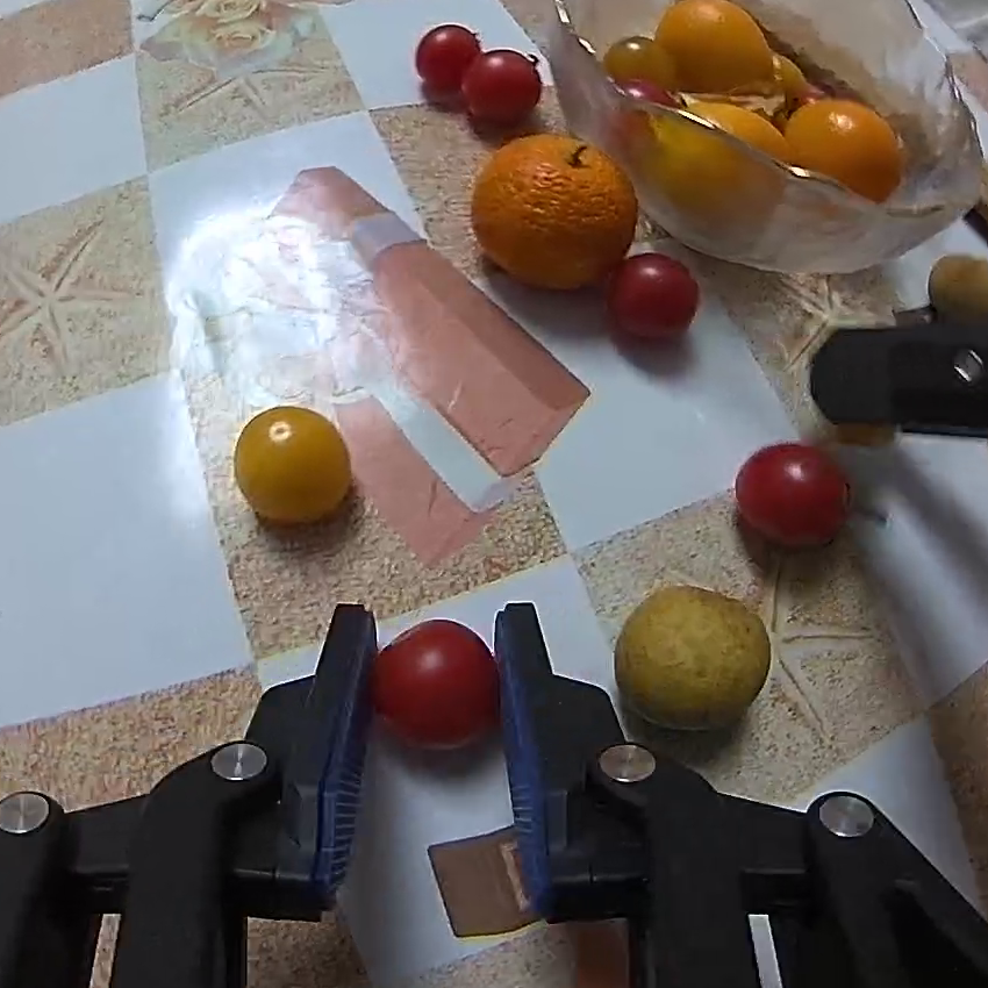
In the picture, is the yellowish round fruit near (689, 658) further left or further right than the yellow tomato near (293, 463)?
right

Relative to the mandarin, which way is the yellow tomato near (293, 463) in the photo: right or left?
left

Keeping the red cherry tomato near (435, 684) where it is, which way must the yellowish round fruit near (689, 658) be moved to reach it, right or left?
left

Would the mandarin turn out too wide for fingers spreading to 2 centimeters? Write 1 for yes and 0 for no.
1

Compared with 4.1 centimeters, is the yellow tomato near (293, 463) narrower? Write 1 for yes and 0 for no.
1

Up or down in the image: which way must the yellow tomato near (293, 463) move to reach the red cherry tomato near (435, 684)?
down

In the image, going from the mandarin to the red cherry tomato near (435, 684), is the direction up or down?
down

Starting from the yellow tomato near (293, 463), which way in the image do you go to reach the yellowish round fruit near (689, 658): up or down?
down

